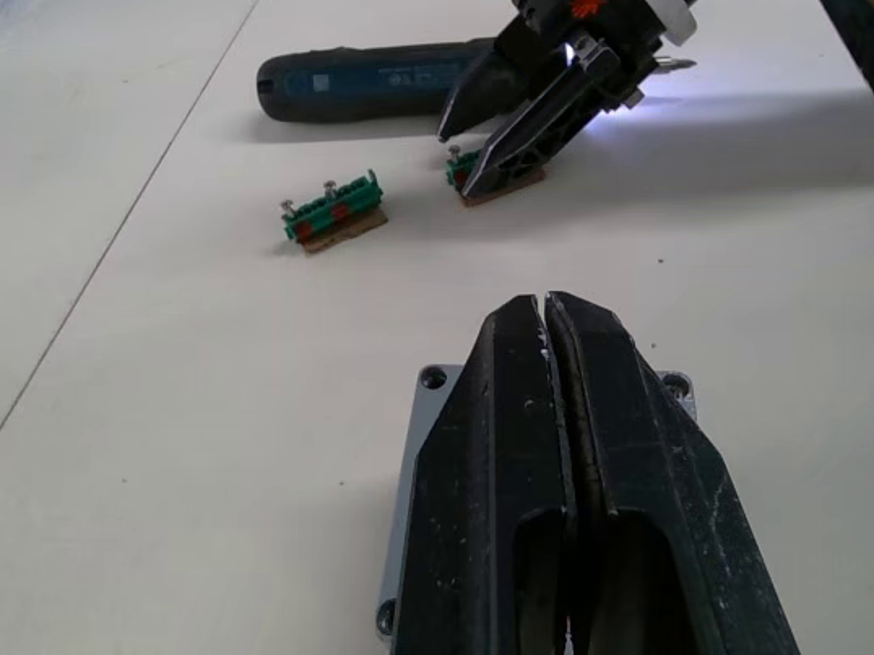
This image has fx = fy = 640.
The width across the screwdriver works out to 3.6 cm.
